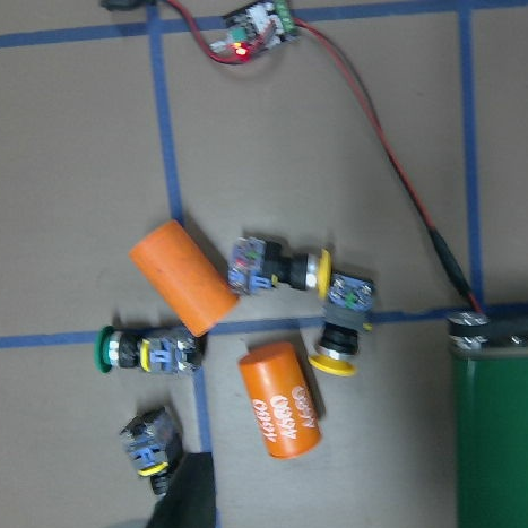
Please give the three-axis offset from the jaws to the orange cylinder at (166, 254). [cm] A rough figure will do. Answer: left 13 centimeters, up 4 centimeters, forward 23 centimeters
